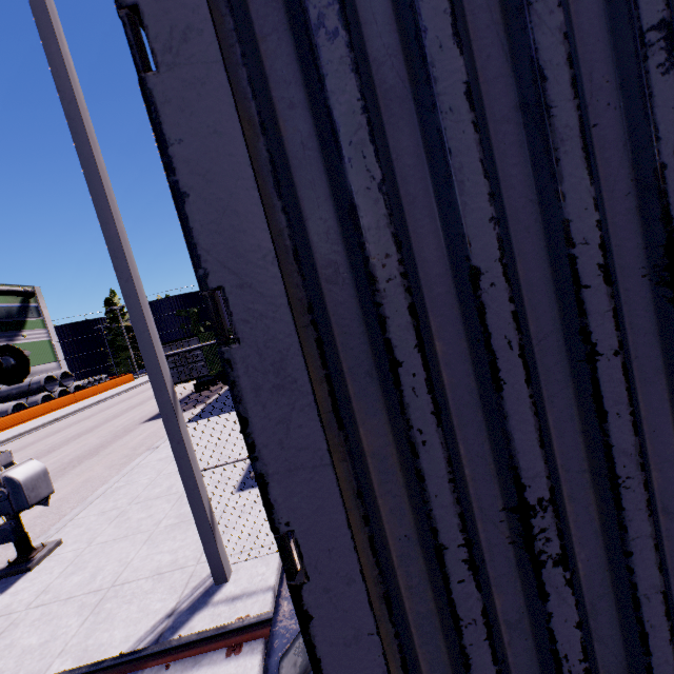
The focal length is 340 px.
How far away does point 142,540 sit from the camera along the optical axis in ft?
18.8

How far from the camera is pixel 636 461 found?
1004mm

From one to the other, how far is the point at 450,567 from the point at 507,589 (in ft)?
0.74

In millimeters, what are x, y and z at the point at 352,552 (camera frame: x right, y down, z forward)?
(43, 613, 959)

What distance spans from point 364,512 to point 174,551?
5.67 m

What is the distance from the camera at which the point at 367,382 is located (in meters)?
1.00

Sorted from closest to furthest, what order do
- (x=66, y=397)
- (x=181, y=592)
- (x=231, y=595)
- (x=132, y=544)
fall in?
(x=231, y=595)
(x=181, y=592)
(x=132, y=544)
(x=66, y=397)

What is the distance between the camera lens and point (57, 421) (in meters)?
25.3

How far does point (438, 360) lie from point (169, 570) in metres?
5.67

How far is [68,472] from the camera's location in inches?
462

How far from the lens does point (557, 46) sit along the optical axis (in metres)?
0.89

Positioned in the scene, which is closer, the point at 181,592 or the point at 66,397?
the point at 181,592

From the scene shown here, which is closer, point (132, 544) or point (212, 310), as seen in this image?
point (212, 310)

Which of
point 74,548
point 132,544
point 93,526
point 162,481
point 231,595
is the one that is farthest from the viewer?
point 162,481

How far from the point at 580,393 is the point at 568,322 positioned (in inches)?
8.5

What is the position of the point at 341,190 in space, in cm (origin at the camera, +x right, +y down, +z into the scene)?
(1, -40, 93)

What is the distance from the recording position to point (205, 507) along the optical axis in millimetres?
4188

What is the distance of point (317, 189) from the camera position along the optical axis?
3.09ft

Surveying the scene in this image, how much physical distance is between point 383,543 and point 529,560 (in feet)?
1.48

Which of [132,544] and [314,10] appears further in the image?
[132,544]

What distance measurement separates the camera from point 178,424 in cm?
407

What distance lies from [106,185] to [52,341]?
173ft

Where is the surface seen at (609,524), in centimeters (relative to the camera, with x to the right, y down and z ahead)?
(84, 58, 104)
